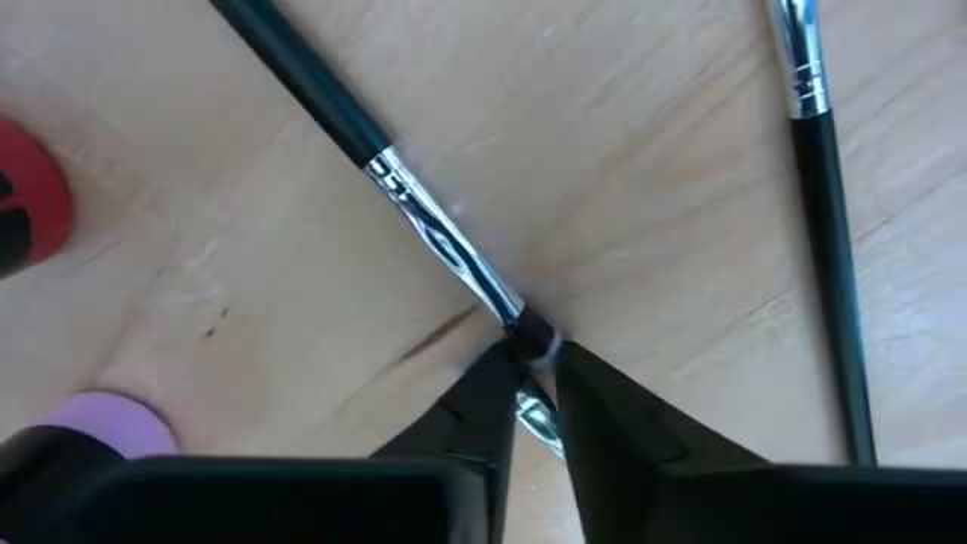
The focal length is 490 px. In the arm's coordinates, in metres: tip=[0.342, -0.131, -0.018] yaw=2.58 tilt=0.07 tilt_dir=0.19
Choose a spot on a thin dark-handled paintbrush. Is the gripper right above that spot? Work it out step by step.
Thin dark-handled paintbrush: at (327, 105)
Where the gripper would land: (533, 362)
Error right in the image: about -0.037 m
Error up in the image: about 0.055 m
Image right, in the arm's axes = (cos(yaw), sin(yaw)) = (cos(2.58), sin(2.58)) = (-0.846, 0.533)
Image up, in the arm's axes = (-sin(yaw), cos(yaw)) = (-0.533, -0.846)
Move = error right * image right + error up * image up = -0.037 * (-0.846, 0.533) + 0.055 * (-0.533, -0.846) = (0.002, -0.066) m
Target = tip + move = (0.342, -0.131) + (0.002, -0.066) = (0.344, -0.197) m
Distance to move = sqrt(0.002^2 + (-0.066)^2) = 0.066 m
Lined up (within 0.02 m)? 0.066 >= 0.02, so no
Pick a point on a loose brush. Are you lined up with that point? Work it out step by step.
Loose brush: at (824, 227)
Where the gripper would land: (533, 362)
Error right in the image: about 0.050 m
Error up in the image: about 0.035 m
Image right, in the arm's axes = (cos(yaw), sin(yaw)) = (cos(2.58), sin(2.58)) = (-0.846, 0.533)
Image up, in the arm's axes = (-sin(yaw), cos(yaw)) = (-0.533, -0.846)
Move = error right * image right + error up * image up = 0.050 * (-0.846, 0.533) + 0.035 * (-0.533, -0.846) = (-0.061, -0.003) m
Target = tip + move = (0.342, -0.131) + (-0.061, -0.003) = (0.281, -0.134) m
Distance to move = sqrt((-0.061)^2 + (-0.003)^2) = 0.061 m
Lined up (within 0.02 m)? 0.061 >= 0.02, so no
